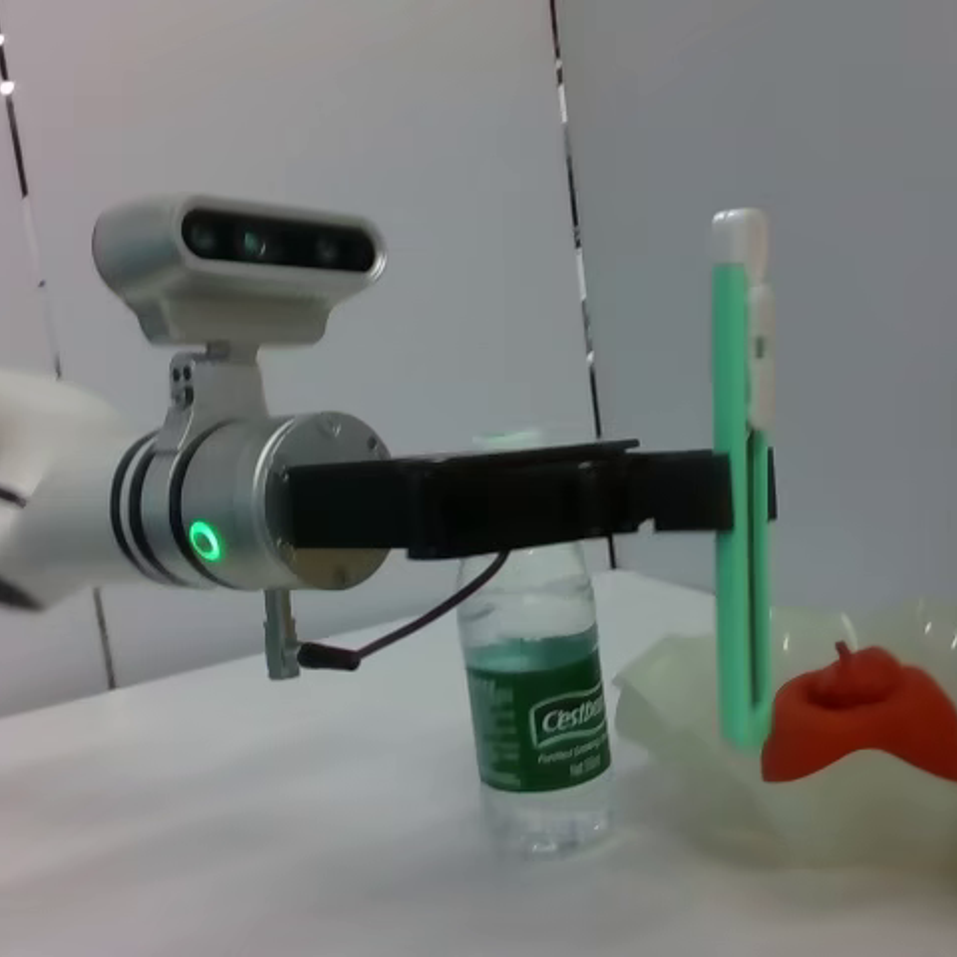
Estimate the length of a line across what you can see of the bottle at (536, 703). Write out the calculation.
True size ≈ 5.6 cm
Edges: (474, 711), (602, 695)
Size in the image = √((602 - 474)² + (711 - 695)²) = 129 px
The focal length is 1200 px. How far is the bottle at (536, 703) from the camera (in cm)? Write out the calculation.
Distance from the camera = focal length × true size / size in the image = 1200 × 5.6 / 129 = 52.1 cm
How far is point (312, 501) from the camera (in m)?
0.37
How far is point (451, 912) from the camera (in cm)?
48.9
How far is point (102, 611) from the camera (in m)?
0.89
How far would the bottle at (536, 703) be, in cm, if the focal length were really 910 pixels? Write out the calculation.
Distance from the camera = focal length × true size / size in the image = 910 × 5.6 / 129 = 39.5 cm
